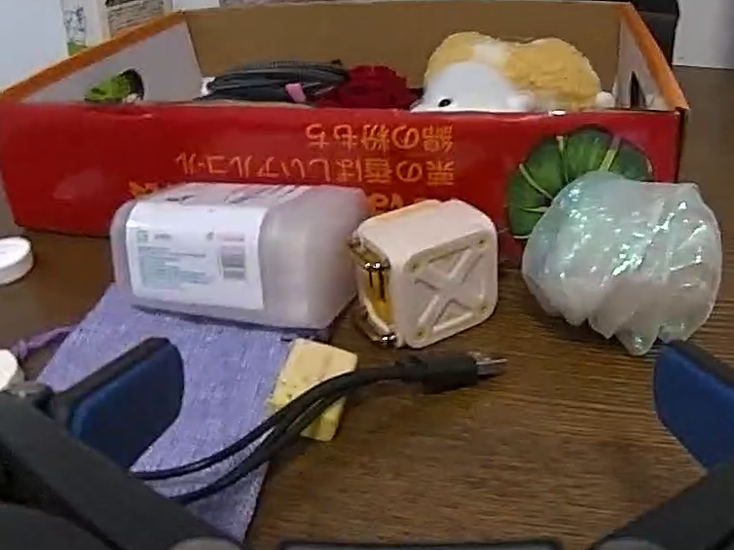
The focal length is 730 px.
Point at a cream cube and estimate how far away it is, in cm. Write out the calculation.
Position in the image: (429, 275)
Edge pixels: (355, 283), (497, 265)
Span in pixels = sqrt((497 - 355)^2 + (283 - 265)^2) = 143 px
Physical span ≈ 5.1 cm
Depth = focal length * physical span / span in pixels = 730 * 5.1 / 143 = 26.0 cm
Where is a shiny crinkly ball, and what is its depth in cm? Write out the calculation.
Position in the image: (624, 251)
Edge pixels: (594, 331), (662, 183)
Span in pixels = sqrt((662 - 594)^2 + (331 - 183)^2) = 163 px
Physical span ≈ 5.4 cm
Depth = focal length * physical span / span in pixels = 730 * 5.4 / 163 = 24.2 cm
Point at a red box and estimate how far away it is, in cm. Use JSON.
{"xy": [264, 168], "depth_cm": 29.8}
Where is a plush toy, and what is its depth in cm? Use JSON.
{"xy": [512, 76], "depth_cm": 39.9}
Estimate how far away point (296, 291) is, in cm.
23.8
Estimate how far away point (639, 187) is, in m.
0.238
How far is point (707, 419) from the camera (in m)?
0.110
